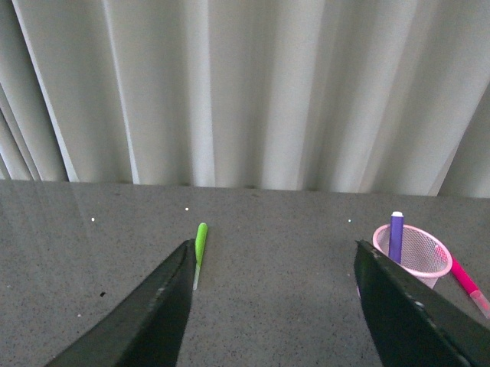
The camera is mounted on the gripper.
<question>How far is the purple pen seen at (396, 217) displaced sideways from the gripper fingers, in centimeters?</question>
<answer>19 cm right</answer>
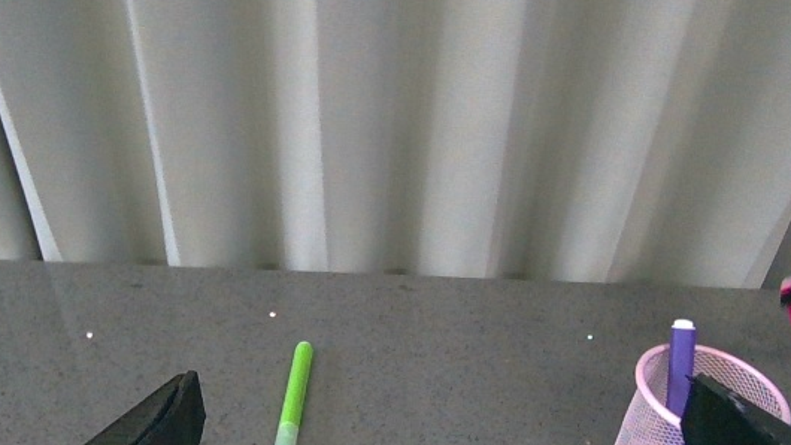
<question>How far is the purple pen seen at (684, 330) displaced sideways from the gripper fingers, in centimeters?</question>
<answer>19 cm right</answer>
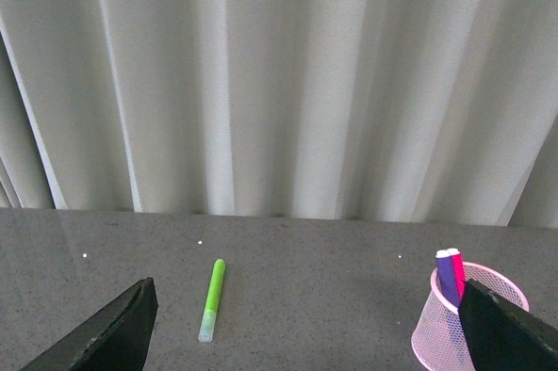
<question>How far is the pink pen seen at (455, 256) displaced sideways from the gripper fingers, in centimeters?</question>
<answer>18 cm right</answer>
